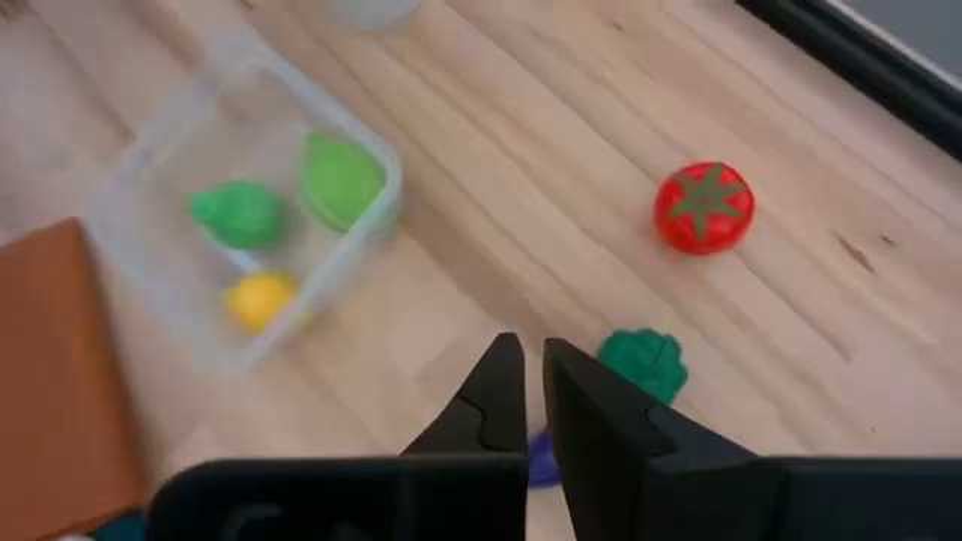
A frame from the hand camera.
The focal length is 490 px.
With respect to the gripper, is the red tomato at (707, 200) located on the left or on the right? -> I'd say right.
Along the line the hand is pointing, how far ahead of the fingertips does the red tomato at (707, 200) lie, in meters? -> Around 0.18 meters forward.
